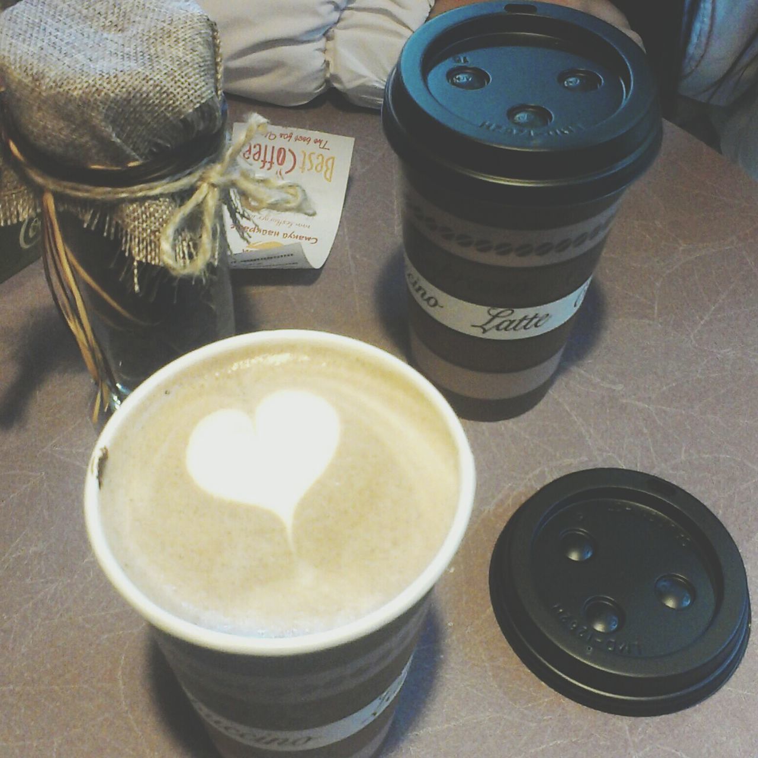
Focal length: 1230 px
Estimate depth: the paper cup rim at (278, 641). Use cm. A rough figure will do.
Approximately 28 cm
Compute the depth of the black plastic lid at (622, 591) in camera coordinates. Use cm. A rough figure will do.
Approximately 41 cm
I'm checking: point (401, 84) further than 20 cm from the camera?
Yes
